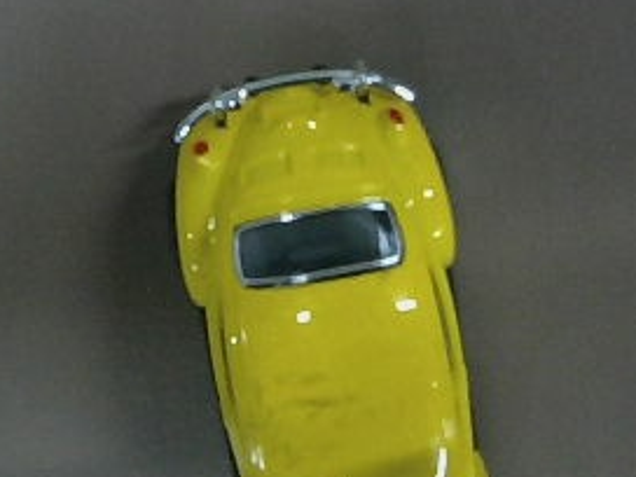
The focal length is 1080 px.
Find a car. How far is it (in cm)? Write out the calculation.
Pixel: (314, 206)
Endpoints: (216, 379), (461, 341)
Size in pixels = √((461 - 216)² + (379 - 341)²) = 248 px
Real size ≈ 4.1 cm
Depth = focal length × real size / size in pixels = 1080 × 4.1 / 248 = 17.9 cm
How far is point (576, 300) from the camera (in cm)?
20.3
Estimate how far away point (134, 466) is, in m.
0.218
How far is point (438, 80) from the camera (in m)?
0.196
